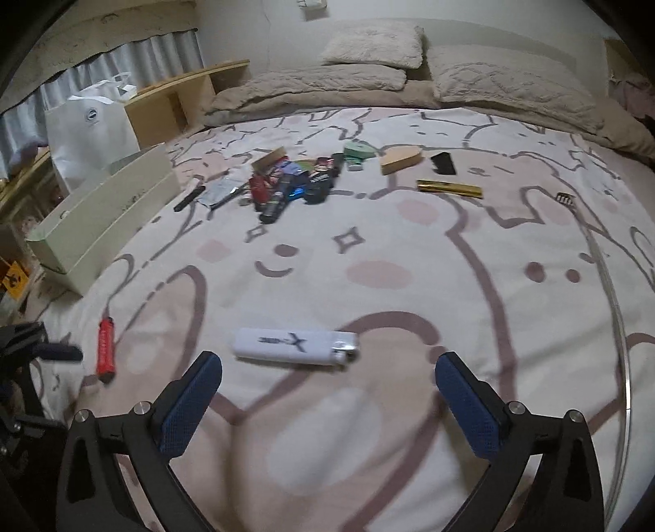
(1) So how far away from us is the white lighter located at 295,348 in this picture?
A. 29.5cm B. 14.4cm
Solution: B
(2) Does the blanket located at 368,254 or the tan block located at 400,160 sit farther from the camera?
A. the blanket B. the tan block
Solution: B
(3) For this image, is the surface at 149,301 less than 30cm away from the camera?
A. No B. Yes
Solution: B
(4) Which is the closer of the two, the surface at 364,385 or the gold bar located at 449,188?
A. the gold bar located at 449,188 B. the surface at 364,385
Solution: B
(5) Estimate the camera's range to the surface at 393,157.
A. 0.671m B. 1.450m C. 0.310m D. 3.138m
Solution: C
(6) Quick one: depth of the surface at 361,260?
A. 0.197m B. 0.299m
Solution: A
